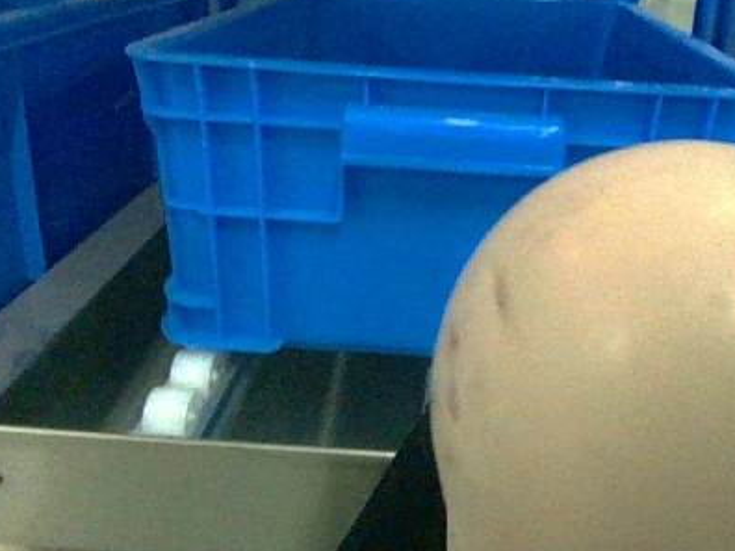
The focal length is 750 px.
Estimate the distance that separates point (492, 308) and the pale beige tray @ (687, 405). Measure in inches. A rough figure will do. I get 1 inch.
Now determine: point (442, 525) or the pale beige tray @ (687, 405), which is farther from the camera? It would be point (442, 525).
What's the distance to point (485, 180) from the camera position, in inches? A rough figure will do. The depth is 14 inches.
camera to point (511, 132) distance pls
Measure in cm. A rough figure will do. Somewhere near 33 centimeters.
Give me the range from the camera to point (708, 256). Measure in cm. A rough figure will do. Estimated at 7 centimeters.
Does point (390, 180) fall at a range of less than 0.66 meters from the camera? Yep.
